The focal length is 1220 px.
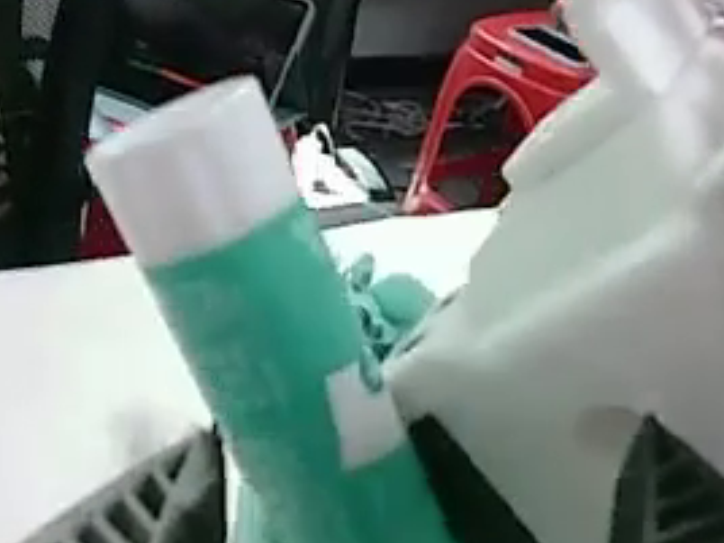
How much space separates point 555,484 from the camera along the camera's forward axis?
15.3cm

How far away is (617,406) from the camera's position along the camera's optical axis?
0.499 ft

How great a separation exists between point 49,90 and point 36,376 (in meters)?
0.348

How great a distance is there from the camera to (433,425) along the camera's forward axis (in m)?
0.163

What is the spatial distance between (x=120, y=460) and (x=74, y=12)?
40.0 centimetres

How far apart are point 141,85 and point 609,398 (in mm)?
1477

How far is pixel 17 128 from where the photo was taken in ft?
2.685

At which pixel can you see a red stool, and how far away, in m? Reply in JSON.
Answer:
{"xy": [503, 74], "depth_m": 1.939}

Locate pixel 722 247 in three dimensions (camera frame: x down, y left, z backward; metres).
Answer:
(-0.003, -0.042, -0.145)

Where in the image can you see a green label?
(268, 357)

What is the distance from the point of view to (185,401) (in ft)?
1.680

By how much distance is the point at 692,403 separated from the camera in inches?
5.96

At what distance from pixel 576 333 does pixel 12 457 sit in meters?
0.355

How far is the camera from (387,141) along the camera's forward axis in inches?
97.06

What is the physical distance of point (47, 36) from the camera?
79.0 centimetres

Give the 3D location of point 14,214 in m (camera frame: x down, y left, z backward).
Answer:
(-0.040, 0.246, -0.852)
